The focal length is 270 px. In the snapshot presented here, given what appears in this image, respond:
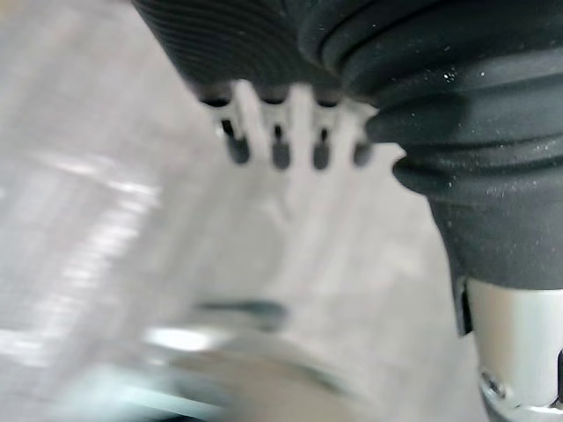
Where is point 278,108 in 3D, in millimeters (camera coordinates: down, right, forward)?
(-54, -5, 129)

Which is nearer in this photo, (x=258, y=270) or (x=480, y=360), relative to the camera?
(x=480, y=360)

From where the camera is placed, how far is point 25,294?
491 mm

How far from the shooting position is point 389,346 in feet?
1.893

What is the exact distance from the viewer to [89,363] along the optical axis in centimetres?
49.3

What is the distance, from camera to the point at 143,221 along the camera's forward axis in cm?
52.9

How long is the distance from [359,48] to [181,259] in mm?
538

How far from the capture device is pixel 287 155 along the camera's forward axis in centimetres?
18.8

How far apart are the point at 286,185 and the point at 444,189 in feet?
1.686

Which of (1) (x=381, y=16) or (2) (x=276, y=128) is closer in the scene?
(1) (x=381, y=16)

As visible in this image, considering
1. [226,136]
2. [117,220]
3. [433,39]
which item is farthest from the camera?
[117,220]

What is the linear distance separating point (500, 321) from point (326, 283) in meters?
0.504

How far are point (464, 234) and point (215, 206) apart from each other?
51.7cm

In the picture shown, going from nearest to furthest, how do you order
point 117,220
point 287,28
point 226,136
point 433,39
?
point 433,39 → point 287,28 → point 226,136 → point 117,220

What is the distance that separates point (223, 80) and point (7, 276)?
65.7cm

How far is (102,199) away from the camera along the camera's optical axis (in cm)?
52.4

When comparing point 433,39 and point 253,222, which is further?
point 253,222

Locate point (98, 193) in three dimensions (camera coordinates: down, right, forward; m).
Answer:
(-0.052, -0.376, 0.525)

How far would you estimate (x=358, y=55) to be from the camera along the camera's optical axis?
0.206ft

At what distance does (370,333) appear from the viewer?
574 mm

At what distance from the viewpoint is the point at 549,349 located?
0.072 m

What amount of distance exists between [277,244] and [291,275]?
71mm

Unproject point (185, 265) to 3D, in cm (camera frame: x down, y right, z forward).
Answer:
(9.0, -20.9, 53.2)
